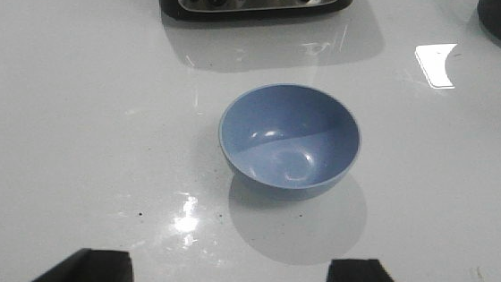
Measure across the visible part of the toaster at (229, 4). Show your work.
True size ≈ 25.5 cm
Edge pixels: (160, 4), (348, 4)
Apparent size = 348 − 160 = 188 px
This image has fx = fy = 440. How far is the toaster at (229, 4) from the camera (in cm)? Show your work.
Depth = focal length × true size ÷ apparent size = 440 × 25.5 ÷ 188 = 59.7 cm
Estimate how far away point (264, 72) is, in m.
0.55
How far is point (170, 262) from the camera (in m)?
0.40
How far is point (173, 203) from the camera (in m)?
0.44
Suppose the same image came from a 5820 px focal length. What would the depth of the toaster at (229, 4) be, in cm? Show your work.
Depth = focal length × true size ÷ apparent size = 5820 × 25.5 ÷ 188 = 789.4 cm
